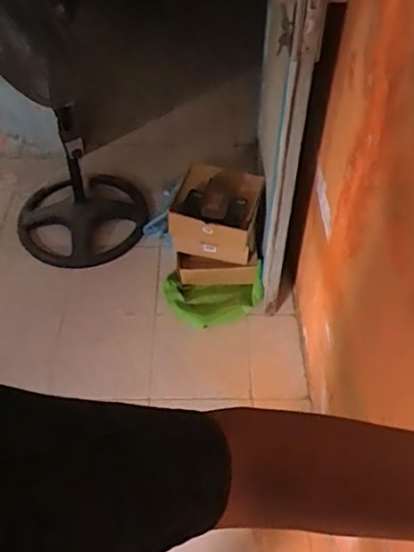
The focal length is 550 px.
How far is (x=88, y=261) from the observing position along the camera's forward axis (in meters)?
1.94

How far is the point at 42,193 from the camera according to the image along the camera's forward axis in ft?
6.76

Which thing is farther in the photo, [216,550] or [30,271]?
[30,271]

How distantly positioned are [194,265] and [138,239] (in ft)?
0.89

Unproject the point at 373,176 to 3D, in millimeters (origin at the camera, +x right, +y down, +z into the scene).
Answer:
(302, -181, 1000)

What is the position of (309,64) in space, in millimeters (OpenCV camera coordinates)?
(215, -444, 1139)

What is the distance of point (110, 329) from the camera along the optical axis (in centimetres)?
188.4

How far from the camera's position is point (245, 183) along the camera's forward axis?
1715 millimetres

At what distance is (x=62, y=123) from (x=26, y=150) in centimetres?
62.4

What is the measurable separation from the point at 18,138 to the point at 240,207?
0.98 m

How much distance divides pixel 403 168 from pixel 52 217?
4.722ft

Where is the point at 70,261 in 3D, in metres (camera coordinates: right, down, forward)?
(-0.479, -0.053, 1.935)

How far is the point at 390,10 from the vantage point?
945 mm

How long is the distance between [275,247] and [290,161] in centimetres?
32.4

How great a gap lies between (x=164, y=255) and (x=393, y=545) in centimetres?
119.3

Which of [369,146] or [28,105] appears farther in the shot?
[28,105]

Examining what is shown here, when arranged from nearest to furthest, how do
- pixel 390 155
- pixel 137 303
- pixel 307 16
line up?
pixel 390 155, pixel 307 16, pixel 137 303

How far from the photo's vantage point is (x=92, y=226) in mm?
2013

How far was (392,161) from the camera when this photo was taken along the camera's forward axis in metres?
0.91

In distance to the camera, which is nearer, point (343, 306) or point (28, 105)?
point (343, 306)

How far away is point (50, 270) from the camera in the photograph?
1.94 metres

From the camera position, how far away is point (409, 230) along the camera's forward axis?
2.761ft

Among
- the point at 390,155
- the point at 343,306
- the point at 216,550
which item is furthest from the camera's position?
the point at 216,550
